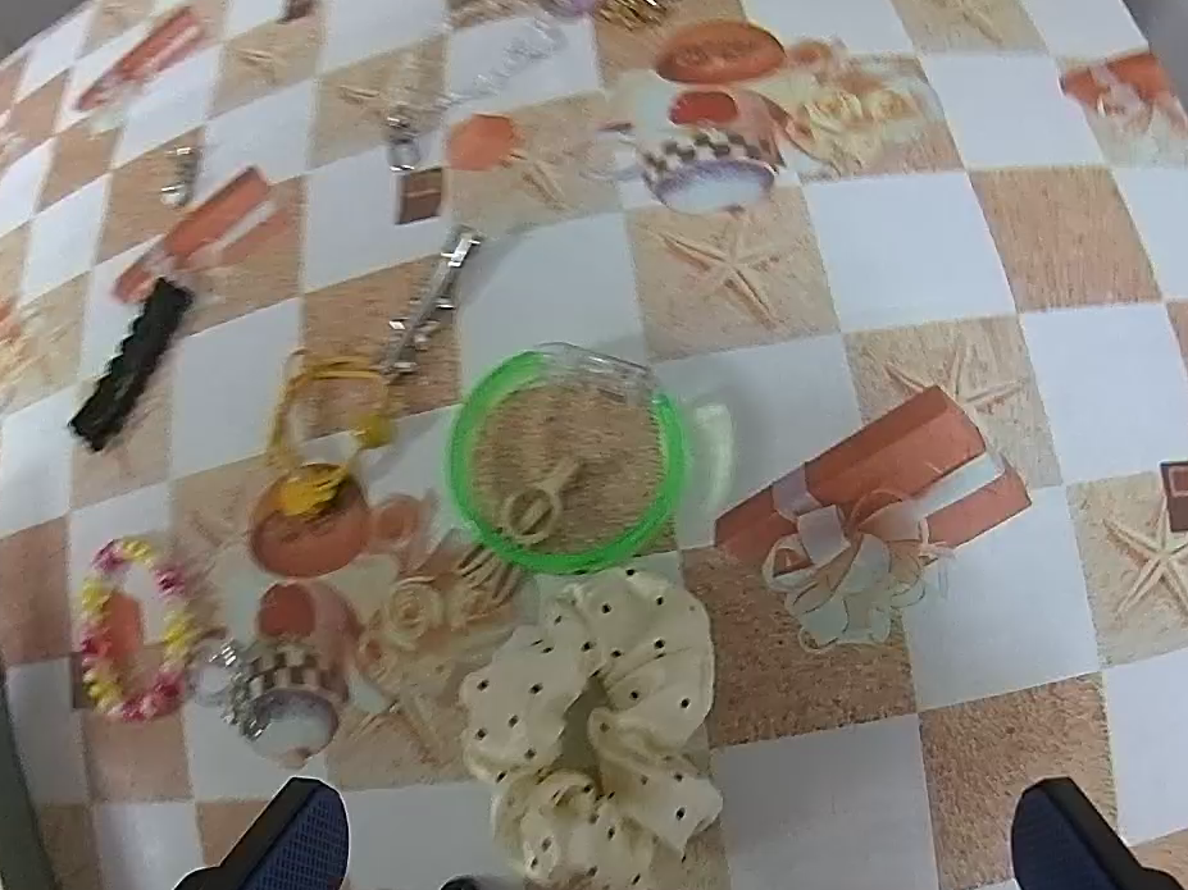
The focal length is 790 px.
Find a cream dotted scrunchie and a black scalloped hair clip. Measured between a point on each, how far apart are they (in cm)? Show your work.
Cream dotted scrunchie: pixel (622, 628), depth ≈ 23.4 cm
Black scalloped hair clip: pixel (103, 414), depth ≈ 27.4 cm
Gap across the image ≈ 24.9 cm
Depth gap = 27.4 − 23.4 = 4.0 cm
Distance = √(gap across the image² + depth gap²) = √(24.9² + 4.0²) = 25.2 cm
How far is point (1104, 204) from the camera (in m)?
0.259
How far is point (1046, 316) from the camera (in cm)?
25.5
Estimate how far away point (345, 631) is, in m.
0.260
